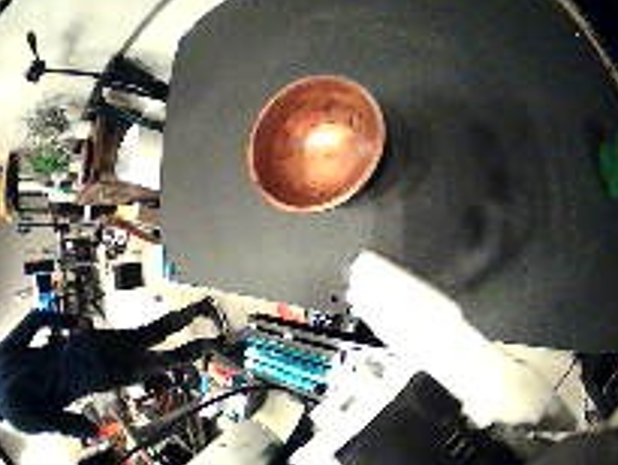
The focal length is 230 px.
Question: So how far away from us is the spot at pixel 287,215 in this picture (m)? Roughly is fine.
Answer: Around 0.40 metres

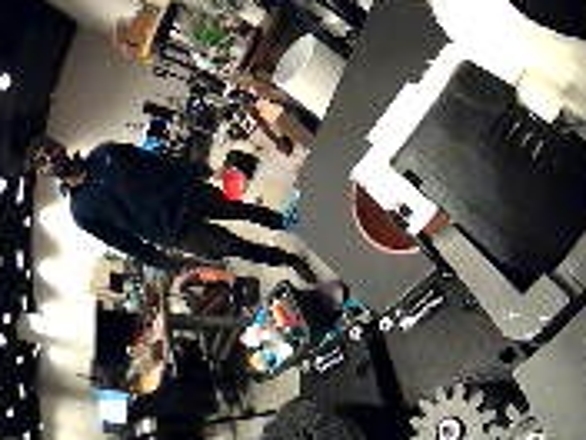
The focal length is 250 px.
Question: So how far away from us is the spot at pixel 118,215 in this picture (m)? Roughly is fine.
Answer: Around 1.02 metres

